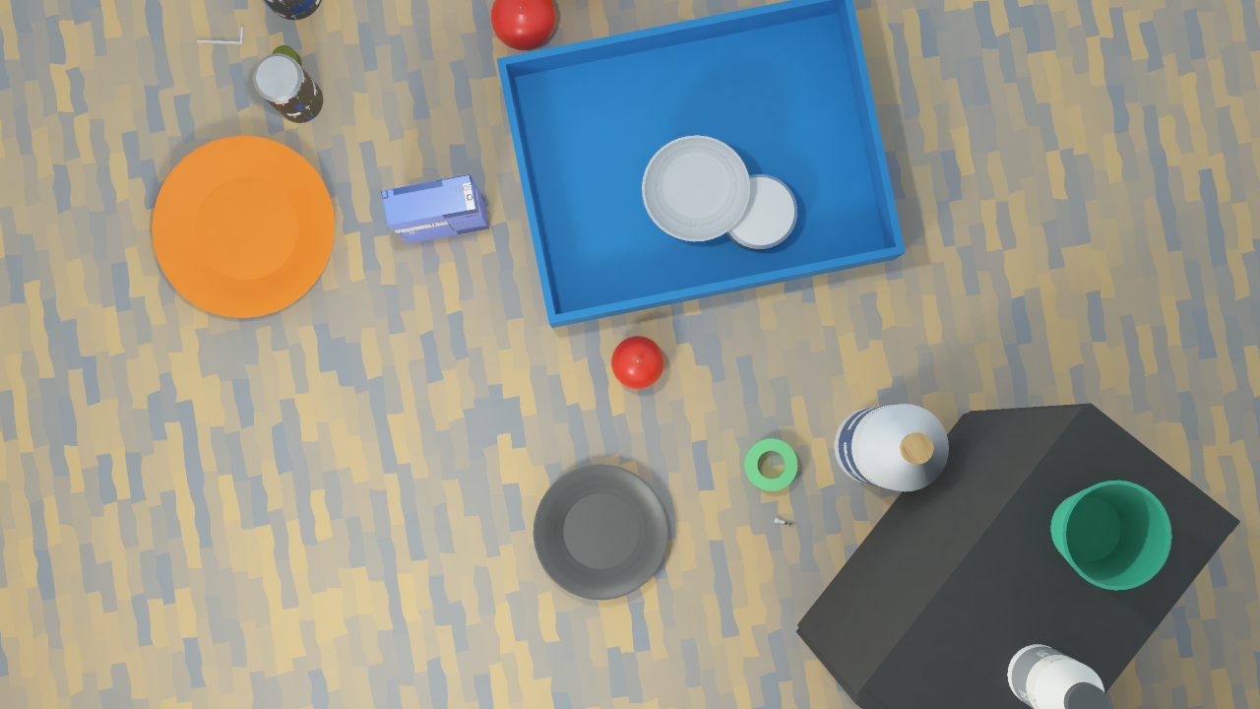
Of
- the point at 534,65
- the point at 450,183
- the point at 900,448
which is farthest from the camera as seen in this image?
the point at 534,65

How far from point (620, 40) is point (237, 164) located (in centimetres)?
46.1

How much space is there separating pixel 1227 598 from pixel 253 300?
115.5cm

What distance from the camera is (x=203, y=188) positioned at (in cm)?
197.5

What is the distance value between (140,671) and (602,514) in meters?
0.55

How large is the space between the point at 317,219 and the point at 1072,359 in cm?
87.6

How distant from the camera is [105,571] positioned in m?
1.96

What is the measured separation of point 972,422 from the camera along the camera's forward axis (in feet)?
6.16

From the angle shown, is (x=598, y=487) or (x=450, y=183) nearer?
(x=450, y=183)

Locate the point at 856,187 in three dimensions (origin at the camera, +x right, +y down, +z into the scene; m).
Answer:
(0.260, -0.191, 1.979)

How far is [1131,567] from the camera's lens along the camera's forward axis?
138.8 centimetres

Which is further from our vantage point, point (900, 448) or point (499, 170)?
point (499, 170)

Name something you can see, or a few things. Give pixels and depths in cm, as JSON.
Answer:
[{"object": "cup", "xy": [1113, 534], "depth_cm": 144.1}]

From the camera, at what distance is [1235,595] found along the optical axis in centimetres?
196.0

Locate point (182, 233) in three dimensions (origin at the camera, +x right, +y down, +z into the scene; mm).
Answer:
(-510, -138, 1971)

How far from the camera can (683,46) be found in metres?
1.99

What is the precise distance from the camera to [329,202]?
6.430 ft

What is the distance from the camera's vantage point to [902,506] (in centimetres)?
189.5
